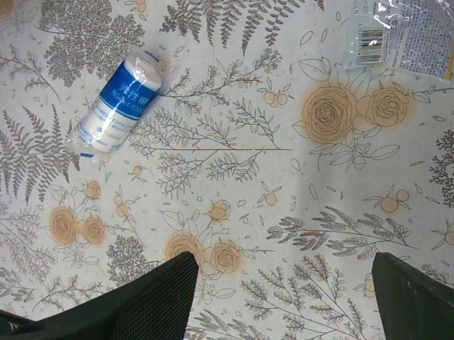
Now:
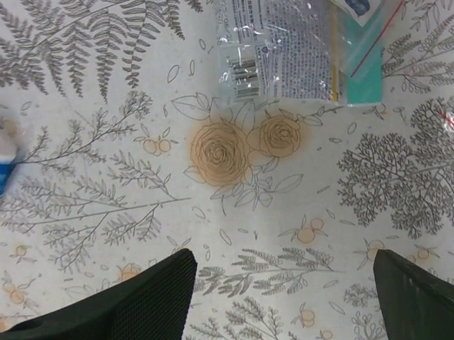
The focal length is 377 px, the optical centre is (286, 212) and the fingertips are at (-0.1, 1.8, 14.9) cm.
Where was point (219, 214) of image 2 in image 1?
[313, 169]
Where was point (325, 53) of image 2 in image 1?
[449, 33]
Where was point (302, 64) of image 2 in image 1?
[425, 39]
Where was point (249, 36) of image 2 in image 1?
[383, 9]
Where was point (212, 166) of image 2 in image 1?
[318, 124]
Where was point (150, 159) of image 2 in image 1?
[266, 109]
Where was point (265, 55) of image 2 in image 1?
[394, 27]
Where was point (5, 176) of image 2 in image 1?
[147, 101]
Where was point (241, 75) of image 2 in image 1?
[367, 43]
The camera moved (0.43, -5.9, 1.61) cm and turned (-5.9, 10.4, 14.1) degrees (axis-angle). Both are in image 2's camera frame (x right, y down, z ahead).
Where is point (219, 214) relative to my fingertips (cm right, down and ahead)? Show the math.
Same point in image 1: (313, 169)
Lens distortion: small
Without the rotation = (313, 169) rotated by (5.9, -10.4, -14.1) degrees = (228, 132)
Parallax in y = 132 − 214 = -82 px
Pixels from centre = 132 − 212 = -80 px
Depth = (focal length × move down − pixels from centre × move ahead) / parallax = (377 × (-5.9) − (-80) × 1.61) / (-82) = (-2224.3 − (-128.8)) / (-82) = -2095.5 / (-82) = 25.6 cm
Right of the camera = (x − centre x) × depth / focal length = (219 − 286) × 25.6 / 377 = -4.5 cm
Down from the camera = (y − centre y) × depth / focal length = (214 − 212) × 25.6 / 377 = 0.1 cm
Offset = (right, down, depth) − fingertips = (-4.5, 0.1, 25.6) − (-0.1, 1.8, 14.9) = (-4.4, -1.7, 10.7) cm
Between the fingers? no
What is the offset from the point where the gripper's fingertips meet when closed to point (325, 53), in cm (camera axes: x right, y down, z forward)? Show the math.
Same point in image 1: (449, 33)
Lens distortion: small
Without the rotation = (449, 33) rotated by (5.9, -10.4, -14.1) degrees = (328, -33)
Parallax in y = -33 − 53 = -86 px
Pixels from centre = -33 − 212 = -245 px
Depth = (focal length × move down − pixels from centre × move ahead) / parallax = (377 × (-5.9) − (-245) × 1.61) / (-86) = (-2224.3 − (-394.45)) / (-86) = -1829.85 / (-86) = 21.3 cm
Right of the camera = (x − centre x) × depth / focal length = (325 − 286) × 21.3 / 377 = 2.2 cm
Down from the camera = (y − centre y) × depth / focal length = (53 − 212) × 21.3 / 377 = -9.0 cm
Offset = (right, down, depth) − fingertips = (2.2, -9.0, 21.3) − (-0.1, 1.8, 14.9) = (2.3, -10.8, 6.4) cm
Between the fingers? no
